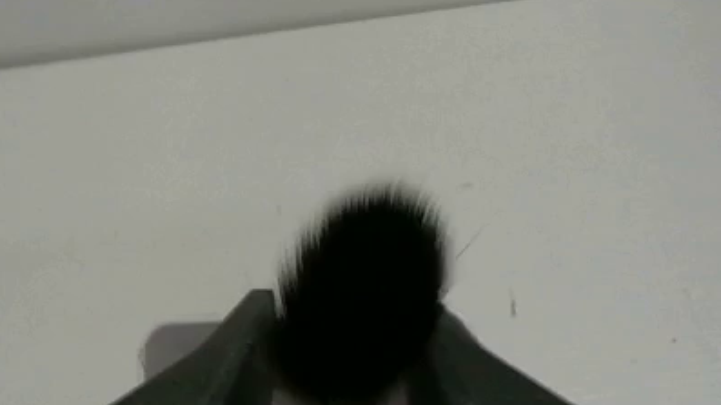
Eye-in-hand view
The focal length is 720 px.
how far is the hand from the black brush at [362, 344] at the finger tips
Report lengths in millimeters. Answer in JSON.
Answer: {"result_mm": 24}
